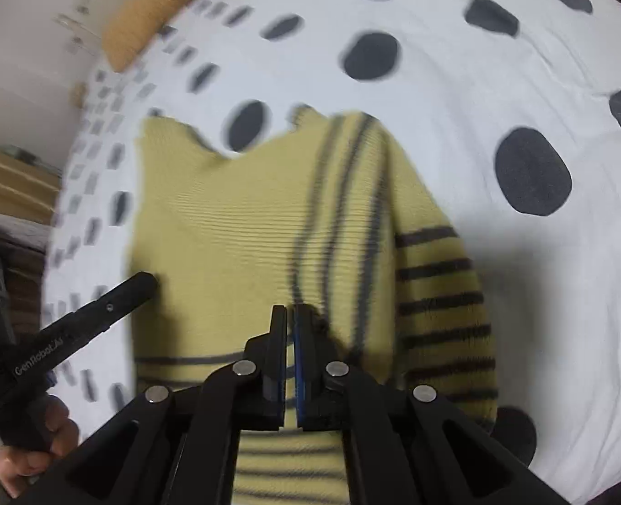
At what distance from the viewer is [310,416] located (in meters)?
0.068

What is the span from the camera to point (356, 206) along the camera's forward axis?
157mm

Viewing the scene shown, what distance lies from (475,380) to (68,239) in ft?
2.732

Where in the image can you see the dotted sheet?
[521, 77]

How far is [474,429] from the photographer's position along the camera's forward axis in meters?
0.054

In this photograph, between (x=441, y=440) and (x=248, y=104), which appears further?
(x=248, y=104)

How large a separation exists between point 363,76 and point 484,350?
0.758 feet

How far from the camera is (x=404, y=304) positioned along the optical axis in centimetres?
14.1

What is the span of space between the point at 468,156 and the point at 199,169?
22.1 cm

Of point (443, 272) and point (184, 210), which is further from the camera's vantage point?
point (184, 210)

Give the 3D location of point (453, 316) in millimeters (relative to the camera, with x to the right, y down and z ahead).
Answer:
(75, 33, 131)

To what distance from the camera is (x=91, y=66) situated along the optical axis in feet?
3.686

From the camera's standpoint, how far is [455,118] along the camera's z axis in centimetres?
17.0

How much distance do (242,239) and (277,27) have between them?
0.327 meters

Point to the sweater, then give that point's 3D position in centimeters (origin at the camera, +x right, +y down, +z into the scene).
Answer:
[223, 223], at (-6.2, -2.1, 19.4)

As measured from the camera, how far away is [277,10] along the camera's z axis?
31.9 centimetres

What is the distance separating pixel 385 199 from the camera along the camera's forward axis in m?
0.155

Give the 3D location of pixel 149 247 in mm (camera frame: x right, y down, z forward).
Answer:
(-150, -4, 234)

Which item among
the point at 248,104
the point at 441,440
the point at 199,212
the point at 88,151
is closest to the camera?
the point at 441,440
